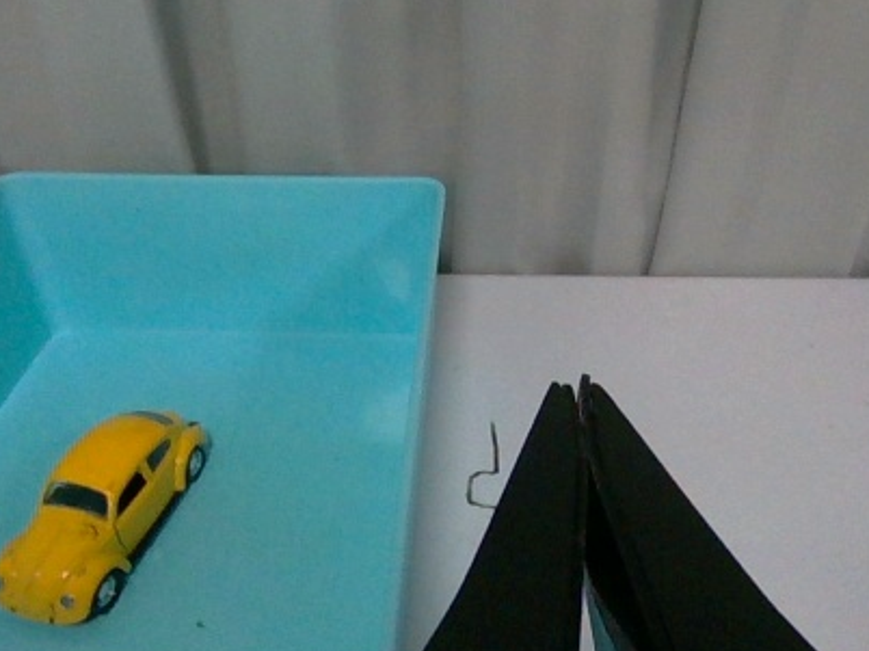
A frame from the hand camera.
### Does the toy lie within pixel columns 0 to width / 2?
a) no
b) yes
b)

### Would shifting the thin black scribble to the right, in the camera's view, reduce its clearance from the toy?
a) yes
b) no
b)

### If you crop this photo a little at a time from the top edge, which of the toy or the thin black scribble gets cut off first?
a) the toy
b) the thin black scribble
b)

